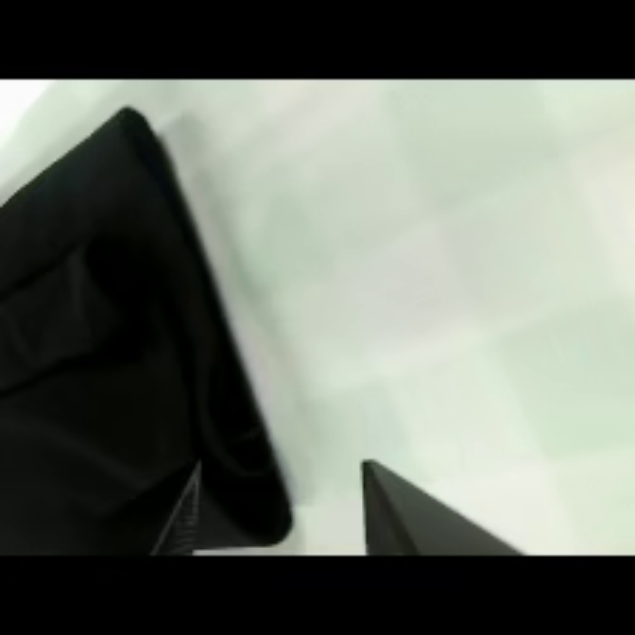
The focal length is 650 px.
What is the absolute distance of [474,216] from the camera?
19.7 cm

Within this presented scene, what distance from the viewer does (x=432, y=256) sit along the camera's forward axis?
208 mm

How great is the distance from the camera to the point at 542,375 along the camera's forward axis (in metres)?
0.199

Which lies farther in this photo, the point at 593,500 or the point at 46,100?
the point at 46,100

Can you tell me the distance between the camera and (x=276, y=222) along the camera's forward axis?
239mm

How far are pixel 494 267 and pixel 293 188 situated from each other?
3.00 inches

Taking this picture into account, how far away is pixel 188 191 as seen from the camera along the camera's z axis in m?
0.259

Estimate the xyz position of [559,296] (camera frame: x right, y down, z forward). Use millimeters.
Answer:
(83, -17, 190)

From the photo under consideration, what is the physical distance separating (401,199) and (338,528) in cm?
13.1

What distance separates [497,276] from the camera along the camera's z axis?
0.198 metres

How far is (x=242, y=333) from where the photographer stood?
263 millimetres

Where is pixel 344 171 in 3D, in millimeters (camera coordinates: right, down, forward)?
(23, -61, 218)

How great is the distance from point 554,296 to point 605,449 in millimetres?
49

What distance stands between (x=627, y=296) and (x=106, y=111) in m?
0.210

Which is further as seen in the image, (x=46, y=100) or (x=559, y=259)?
(x=46, y=100)

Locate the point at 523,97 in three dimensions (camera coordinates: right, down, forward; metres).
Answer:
(0.069, -0.071, 0.181)

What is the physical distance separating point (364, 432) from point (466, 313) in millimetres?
62

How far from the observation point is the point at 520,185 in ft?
0.616

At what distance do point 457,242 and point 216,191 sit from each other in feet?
0.319

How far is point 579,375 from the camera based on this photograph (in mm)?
193

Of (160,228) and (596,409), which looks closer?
(596,409)
